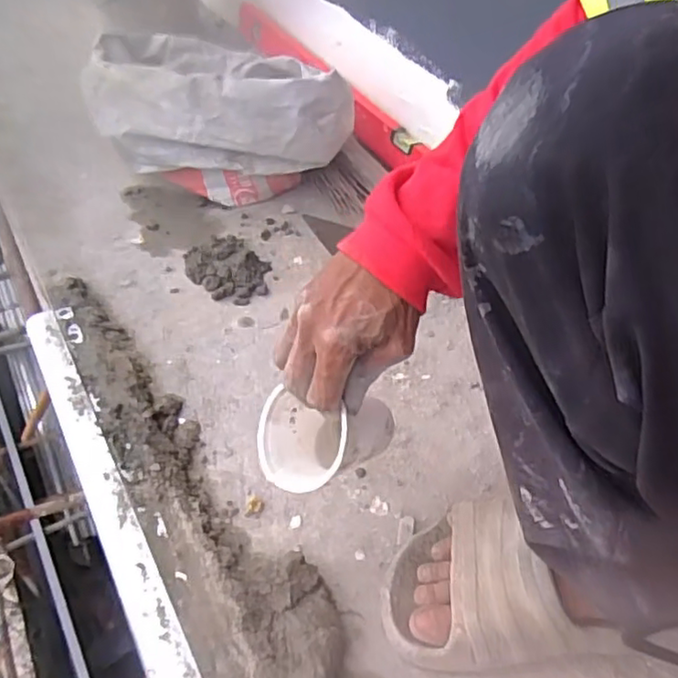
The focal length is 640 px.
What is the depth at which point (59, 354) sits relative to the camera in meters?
0.643

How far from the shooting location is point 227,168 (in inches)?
31.14

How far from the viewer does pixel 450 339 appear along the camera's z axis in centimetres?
68.0

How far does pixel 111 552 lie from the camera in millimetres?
515

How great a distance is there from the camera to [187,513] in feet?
1.744

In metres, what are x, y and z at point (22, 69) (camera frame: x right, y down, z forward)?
(-0.514, -0.438, 1.046)

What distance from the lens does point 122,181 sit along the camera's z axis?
0.865 metres

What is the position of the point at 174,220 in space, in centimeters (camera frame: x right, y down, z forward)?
(-20.9, -15.1, 81.8)

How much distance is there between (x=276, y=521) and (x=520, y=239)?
1.224 ft

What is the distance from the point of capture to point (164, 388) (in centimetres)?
64.3

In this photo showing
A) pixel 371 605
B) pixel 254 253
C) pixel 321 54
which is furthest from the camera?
pixel 321 54

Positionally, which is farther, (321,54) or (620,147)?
(321,54)

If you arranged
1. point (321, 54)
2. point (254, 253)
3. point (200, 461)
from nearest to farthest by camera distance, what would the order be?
point (200, 461), point (254, 253), point (321, 54)

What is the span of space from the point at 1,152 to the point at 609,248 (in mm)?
946

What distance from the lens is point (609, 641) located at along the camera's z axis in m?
0.454

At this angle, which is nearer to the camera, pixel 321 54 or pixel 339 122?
pixel 339 122

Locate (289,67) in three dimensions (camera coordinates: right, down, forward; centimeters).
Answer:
(-6.3, -34.6, 80.6)

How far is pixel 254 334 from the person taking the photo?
689 mm

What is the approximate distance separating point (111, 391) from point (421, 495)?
302mm

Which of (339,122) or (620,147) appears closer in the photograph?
(620,147)

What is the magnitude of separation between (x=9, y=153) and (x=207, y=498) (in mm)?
658

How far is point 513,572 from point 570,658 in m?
0.093

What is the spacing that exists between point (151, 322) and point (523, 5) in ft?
1.594
